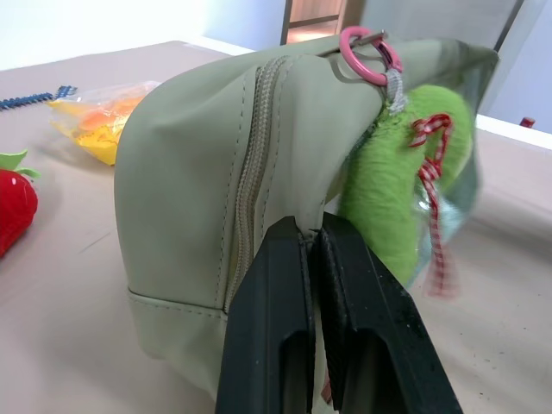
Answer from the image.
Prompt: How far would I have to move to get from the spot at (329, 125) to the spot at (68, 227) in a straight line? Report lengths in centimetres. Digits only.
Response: 23.7

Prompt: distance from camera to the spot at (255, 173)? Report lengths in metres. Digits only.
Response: 0.101

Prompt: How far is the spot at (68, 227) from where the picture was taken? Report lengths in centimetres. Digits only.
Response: 25.1

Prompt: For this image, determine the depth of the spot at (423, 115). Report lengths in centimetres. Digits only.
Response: 10.0

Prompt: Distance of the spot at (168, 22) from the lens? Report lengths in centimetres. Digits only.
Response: 73.6

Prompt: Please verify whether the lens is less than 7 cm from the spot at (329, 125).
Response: No.

